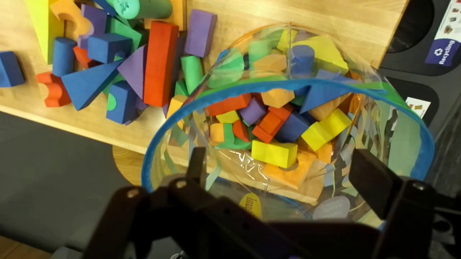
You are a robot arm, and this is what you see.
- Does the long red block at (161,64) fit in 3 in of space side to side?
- Yes.
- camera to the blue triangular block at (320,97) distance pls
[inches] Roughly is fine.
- Roughly 16 in.
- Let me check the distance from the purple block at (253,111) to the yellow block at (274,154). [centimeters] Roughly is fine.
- Close to 9 cm.
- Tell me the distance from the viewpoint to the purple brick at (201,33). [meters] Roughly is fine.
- I'd estimate 0.47 m.
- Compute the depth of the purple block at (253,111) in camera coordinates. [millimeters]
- Roughly 465 mm.
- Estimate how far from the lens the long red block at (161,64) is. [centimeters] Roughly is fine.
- 47 cm.
